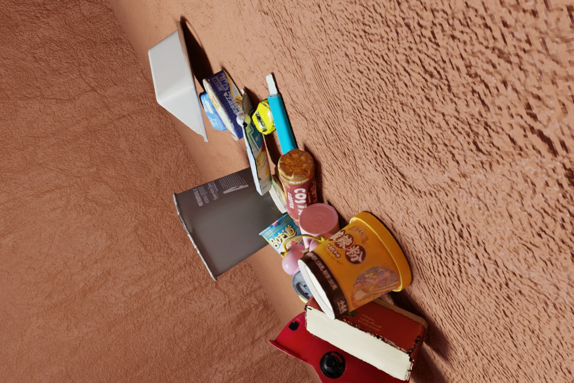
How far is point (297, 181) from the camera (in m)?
0.796
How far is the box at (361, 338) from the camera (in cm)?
70.7
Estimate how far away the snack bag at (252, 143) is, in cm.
94.2
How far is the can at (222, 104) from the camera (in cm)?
100.7
